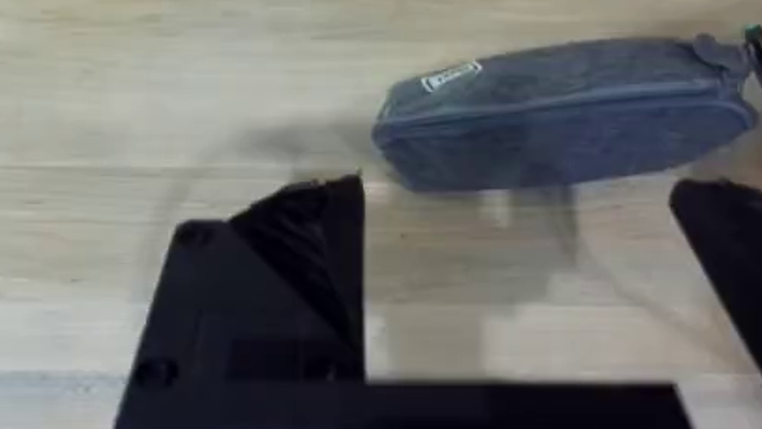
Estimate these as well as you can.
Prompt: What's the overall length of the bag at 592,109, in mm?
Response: It's 216 millimeters long.

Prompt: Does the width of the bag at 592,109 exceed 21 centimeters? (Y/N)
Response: N

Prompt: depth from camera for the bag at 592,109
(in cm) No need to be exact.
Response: It's about 39 centimeters away.

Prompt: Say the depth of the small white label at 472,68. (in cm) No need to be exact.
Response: Somewhere near 43 centimeters.

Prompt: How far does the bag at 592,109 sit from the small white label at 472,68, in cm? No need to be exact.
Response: Around 8 centimeters.

